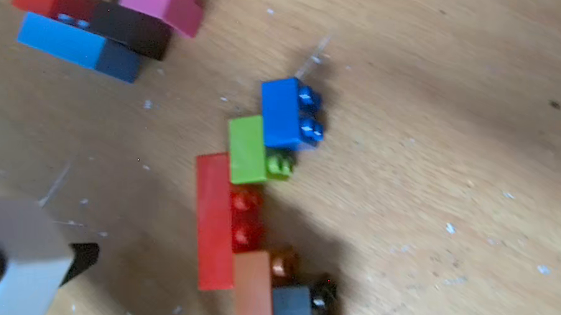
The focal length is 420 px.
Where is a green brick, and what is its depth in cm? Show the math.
Position in the image: (247, 146)
Edges: (246, 117), (249, 182)
Span in pixels = sqrt((249 - 246)^2 + (182 - 117)^2) = 65 px
True span ≈ 3.2 cm
Distance = focal length * true span / span in pixels = 420 * 3.2 / 65 = 20.7 cm
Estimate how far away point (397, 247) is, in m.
0.221
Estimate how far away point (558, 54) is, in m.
0.218
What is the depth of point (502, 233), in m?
0.211
